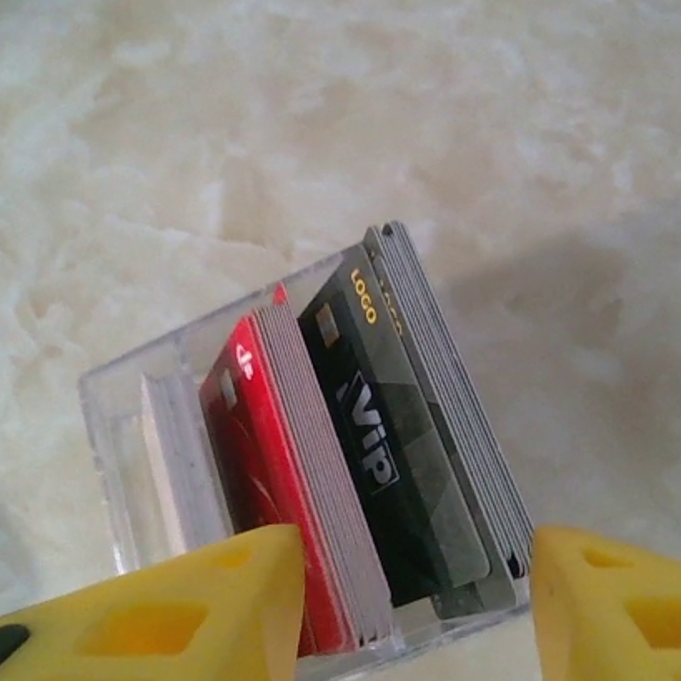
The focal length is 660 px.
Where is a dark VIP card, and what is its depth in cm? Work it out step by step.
Location: (432, 553)
Edge pixels: (336, 271), (442, 588)
Apparent span = sqrt((442 - 336)**2 + (588 - 271)**2) = 334 px
Physical span ~ 8.4 cm
Depth = focal length * physical span / apparent span = 660 * 8.4 / 334 = 16.6 cm
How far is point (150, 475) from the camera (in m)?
0.22
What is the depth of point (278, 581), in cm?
7.8
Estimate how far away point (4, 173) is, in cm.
27.4
